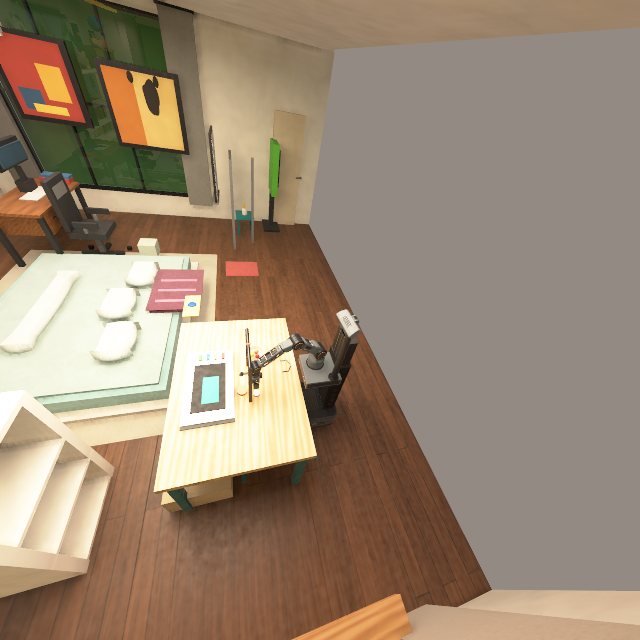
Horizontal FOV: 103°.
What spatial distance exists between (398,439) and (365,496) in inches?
27.86

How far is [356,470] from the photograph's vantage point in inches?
98.02

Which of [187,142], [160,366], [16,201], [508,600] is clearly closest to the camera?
[508,600]

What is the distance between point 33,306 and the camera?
2.778 meters

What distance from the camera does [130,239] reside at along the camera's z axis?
461.1cm

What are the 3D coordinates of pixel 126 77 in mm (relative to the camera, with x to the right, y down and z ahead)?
(-2958, -3707, 3867)

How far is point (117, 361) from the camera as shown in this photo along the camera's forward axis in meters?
2.597

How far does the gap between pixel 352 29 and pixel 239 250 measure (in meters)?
3.509

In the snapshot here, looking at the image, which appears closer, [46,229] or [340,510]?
[340,510]

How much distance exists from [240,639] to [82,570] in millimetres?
1140

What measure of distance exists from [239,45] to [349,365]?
17.703 feet

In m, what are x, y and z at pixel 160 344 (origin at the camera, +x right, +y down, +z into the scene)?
(-1.788, 0.275, 2.834)

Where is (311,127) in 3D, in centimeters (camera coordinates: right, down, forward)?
(-17.0, -385.9, 506.9)

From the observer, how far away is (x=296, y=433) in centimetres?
186.4

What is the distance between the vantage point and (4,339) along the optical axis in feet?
8.370

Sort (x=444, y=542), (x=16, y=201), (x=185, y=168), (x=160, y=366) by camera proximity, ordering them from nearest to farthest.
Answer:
(x=444, y=542), (x=160, y=366), (x=16, y=201), (x=185, y=168)

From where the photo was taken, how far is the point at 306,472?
2.399 metres

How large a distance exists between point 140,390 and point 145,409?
0.206m

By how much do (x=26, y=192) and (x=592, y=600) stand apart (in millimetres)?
6884

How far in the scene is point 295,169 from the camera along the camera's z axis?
17.831ft

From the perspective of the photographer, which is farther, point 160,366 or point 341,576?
point 160,366

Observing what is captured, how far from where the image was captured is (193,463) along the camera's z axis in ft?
5.295

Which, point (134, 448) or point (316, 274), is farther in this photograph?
point (316, 274)
